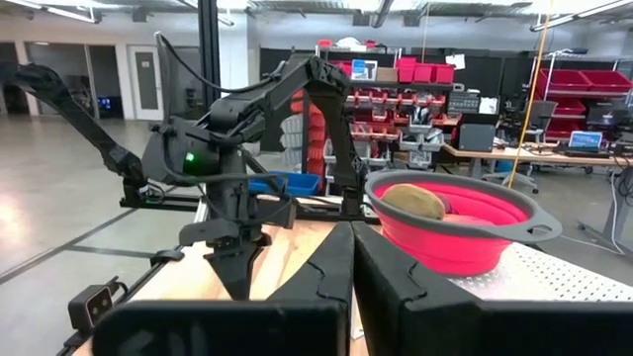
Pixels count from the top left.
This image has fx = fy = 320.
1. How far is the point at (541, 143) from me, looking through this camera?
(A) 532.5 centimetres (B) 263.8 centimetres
B
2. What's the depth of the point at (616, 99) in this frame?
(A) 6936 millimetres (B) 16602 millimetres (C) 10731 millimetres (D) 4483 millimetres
D
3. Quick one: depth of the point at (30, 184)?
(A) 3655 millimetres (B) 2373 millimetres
A
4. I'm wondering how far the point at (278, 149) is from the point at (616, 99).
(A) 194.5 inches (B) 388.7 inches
A
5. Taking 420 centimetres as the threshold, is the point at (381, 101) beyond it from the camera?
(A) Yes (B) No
B
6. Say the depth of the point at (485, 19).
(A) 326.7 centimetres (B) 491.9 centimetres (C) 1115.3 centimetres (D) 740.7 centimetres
B
